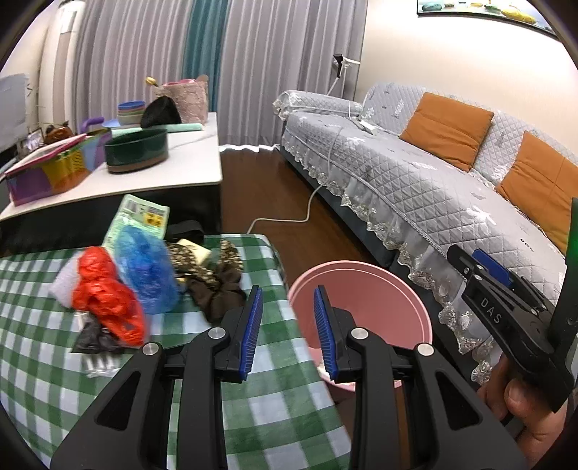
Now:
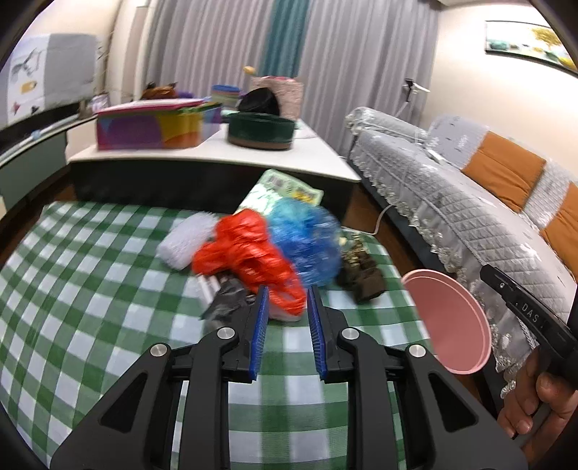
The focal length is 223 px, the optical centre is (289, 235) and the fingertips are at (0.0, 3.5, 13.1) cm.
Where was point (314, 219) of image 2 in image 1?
[148, 245]
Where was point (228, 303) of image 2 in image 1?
[86, 337]
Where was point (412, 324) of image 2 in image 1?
[283, 343]
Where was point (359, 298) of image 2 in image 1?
[211, 319]
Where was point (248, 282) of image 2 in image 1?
[99, 317]
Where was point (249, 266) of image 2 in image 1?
[94, 303]
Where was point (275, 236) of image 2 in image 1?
[124, 266]
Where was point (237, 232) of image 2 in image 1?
[81, 272]
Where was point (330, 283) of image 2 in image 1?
[181, 305]
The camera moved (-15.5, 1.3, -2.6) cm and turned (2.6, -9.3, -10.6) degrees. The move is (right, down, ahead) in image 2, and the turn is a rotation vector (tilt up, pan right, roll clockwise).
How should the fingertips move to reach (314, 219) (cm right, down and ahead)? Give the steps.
In image 1: (148, 245)
Lens distortion: too large to triangulate
Depth by eye ≈ 26.4 cm
Right of the camera = (x - centre x) * depth / focal length = (314 - 289) * 26.4 / 223 = 3.0 cm
Down from the camera = (y - centre y) * depth / focal length = (219 - 235) * 26.4 / 223 = -1.9 cm
Offset = (right, down, depth) - fingertips = (3.0, -1.9, 26.4) - (0.0, 3.5, 13.1) = (3.0, -5.4, 13.3) cm
If I closed now, would that point be between the fingertips? no
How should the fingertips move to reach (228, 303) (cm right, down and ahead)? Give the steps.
In image 1: (86, 337)
Lens distortion: too large to triangulate
Depth by eye ≈ 20.1 cm
Right of the camera ≈ -5.8 cm
Down from the camera ≈ 6.5 cm
Offset = (right, down, depth) - fingertips = (-5.8, 6.5, 20.1) - (0.0, 3.5, 13.1) = (-5.8, 3.0, 7.0) cm
If I closed now, would that point be between the fingertips? no
